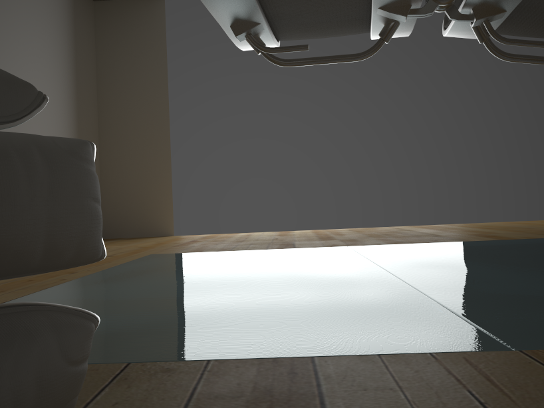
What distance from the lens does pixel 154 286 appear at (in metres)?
1.82

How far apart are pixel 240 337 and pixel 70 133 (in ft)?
15.0

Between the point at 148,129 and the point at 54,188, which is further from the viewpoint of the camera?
the point at 148,129

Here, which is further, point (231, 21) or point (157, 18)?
point (157, 18)

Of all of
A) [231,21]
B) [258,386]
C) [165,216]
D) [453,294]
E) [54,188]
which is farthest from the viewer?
[165,216]

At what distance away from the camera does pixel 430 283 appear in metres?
1.64

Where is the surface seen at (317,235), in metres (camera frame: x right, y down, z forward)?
(0.36, 0.25, 4.66)

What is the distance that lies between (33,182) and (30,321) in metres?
0.14

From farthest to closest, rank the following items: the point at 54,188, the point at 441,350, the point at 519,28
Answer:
the point at 441,350, the point at 54,188, the point at 519,28

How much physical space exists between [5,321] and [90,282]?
1558 mm

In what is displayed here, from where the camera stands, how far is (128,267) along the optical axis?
2518mm

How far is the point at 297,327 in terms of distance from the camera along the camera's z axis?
1.10 meters

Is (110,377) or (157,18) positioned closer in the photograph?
(110,377)

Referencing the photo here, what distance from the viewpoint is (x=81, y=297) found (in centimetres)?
165

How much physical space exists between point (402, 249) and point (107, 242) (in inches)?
120

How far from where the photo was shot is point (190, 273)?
2.16 metres

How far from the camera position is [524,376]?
29.5 inches

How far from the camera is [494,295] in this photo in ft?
4.56

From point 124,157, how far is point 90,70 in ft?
3.04

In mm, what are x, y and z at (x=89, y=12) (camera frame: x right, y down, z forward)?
(-1836, -1919, 5843)

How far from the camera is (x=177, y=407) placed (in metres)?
0.68

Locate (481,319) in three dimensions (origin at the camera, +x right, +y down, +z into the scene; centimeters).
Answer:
(39, 21, 112)

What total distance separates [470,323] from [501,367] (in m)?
0.29
